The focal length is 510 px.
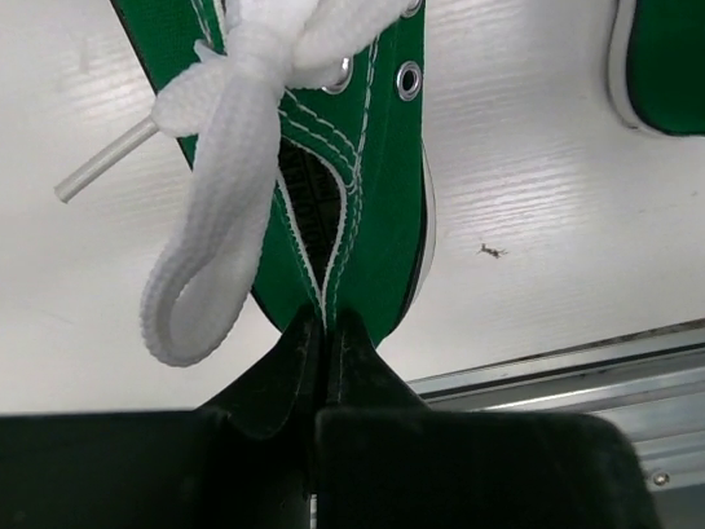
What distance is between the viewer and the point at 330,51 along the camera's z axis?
0.306ft

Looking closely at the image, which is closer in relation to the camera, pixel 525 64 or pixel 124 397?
pixel 525 64

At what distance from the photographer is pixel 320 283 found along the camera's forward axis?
0.131 metres

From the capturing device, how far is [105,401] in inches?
12.24

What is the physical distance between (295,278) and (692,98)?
0.621 feet

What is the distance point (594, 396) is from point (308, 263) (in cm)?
25.9

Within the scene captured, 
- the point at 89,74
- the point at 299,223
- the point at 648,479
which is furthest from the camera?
the point at 648,479

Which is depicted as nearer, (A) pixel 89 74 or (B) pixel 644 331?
(A) pixel 89 74

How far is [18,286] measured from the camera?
28.5 cm

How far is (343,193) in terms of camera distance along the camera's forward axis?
12.2 centimetres

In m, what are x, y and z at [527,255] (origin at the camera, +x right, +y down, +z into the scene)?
(0.098, -0.005, 0.285)

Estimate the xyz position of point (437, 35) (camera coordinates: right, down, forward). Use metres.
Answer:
(0.042, -0.112, 0.247)

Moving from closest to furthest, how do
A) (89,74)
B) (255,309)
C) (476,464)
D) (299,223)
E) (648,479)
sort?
(476,464) < (299,223) < (89,74) < (255,309) < (648,479)

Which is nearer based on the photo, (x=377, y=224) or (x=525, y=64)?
(x=377, y=224)

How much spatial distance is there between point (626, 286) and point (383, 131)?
0.758ft

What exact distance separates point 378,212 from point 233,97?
55mm

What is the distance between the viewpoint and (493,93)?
256 mm

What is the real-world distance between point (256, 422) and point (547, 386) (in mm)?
280

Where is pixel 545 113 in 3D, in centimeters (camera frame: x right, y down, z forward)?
(9.9, -7.8, 26.0)

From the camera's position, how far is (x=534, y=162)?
268 millimetres

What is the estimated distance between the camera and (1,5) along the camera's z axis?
0.239 m

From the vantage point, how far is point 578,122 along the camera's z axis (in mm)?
261

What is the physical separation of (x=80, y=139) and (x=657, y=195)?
30.9 centimetres
